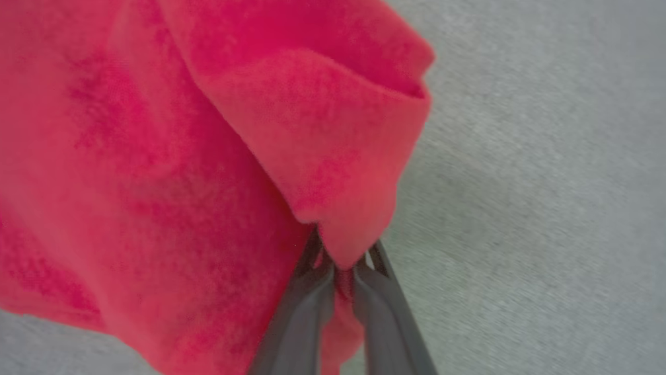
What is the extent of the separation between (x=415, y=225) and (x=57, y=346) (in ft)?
0.542

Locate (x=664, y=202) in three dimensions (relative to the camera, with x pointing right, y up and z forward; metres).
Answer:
(0.196, -0.009, 0.182)

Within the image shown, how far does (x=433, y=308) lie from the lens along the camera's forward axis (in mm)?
159

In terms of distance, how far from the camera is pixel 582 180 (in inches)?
6.79

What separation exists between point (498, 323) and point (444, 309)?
31 mm

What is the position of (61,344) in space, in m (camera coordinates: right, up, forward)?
(-0.115, -0.067, 0.139)

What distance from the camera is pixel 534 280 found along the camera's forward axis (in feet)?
0.547

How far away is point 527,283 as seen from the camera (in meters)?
0.166

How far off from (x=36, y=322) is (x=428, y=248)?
6.90 inches

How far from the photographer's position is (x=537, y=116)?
0.556ft

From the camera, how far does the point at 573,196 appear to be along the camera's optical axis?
0.562ft

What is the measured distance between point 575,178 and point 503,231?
0.053m

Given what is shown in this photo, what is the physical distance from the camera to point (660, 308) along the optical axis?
7.10 inches

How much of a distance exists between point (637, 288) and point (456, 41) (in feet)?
0.564

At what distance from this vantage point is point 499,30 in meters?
0.169

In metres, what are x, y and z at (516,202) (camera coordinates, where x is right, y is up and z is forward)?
(0.095, -0.008, 0.166)

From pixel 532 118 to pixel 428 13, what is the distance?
79 mm

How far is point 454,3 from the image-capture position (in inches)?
6.53
